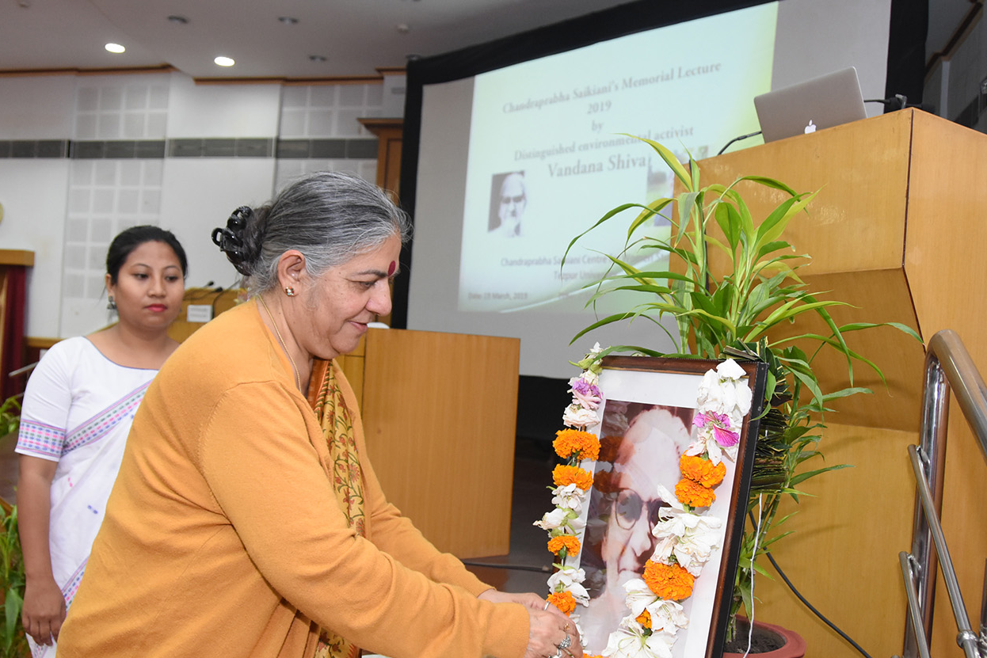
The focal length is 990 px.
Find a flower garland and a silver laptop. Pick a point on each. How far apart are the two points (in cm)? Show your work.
Flower garland: pixel (667, 563), depth ≈ 137.4 cm
Silver laptop: pixel (810, 106), depth ≈ 204.0 cm
Difference across the image ≈ 91.9 cm
Depth difference = 204.0 − 137.4 = 66.6 cm
Straight-line distance = √(difference across the image² + depth difference²) = √(91.9² + 66.6²) = 113.5 cm
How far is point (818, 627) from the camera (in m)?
2.18
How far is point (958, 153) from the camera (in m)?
1.85
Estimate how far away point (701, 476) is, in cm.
133.0
